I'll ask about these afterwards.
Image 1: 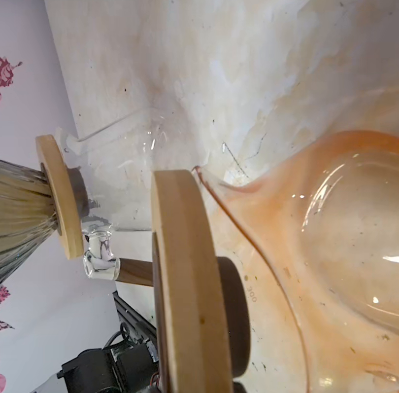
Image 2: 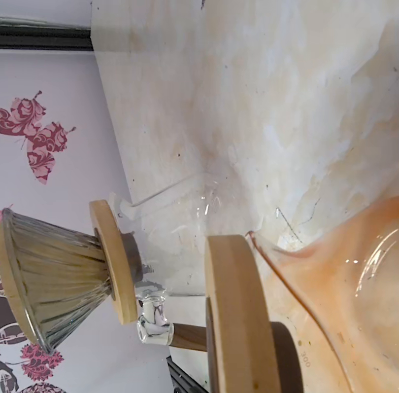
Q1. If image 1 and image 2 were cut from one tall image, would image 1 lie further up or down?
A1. Down

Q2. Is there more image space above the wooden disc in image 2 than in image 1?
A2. Yes

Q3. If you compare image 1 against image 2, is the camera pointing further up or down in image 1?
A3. Down

